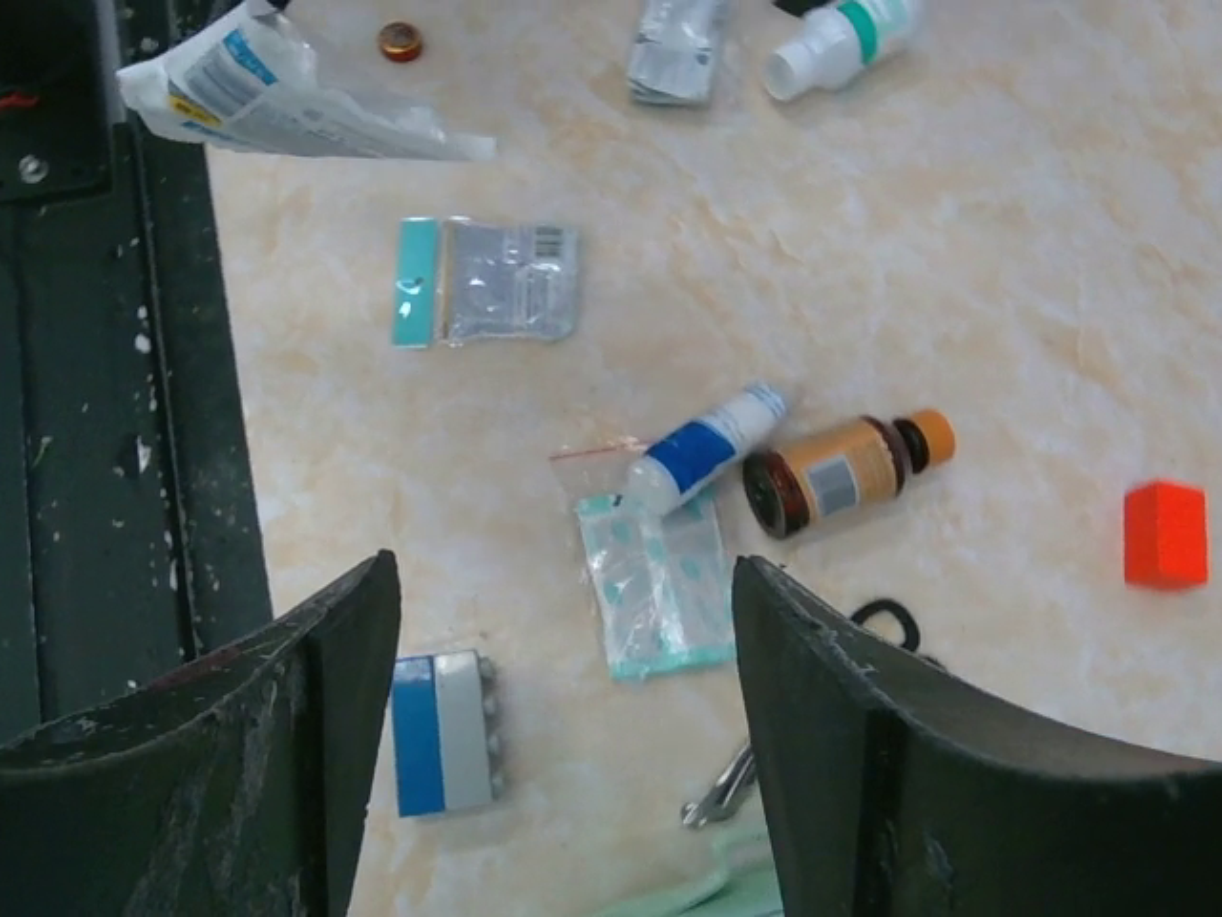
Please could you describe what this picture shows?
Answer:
A dark gripper is held over a beige marbled surface scattered with small bottles, clear plastic packets, a red block, a blue and white box-shaped item and a metal tool.
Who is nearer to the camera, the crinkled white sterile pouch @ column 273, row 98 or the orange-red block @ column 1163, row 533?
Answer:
the crinkled white sterile pouch
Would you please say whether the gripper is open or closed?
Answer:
It is open
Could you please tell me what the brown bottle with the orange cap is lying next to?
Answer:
A white bottle with a blue band
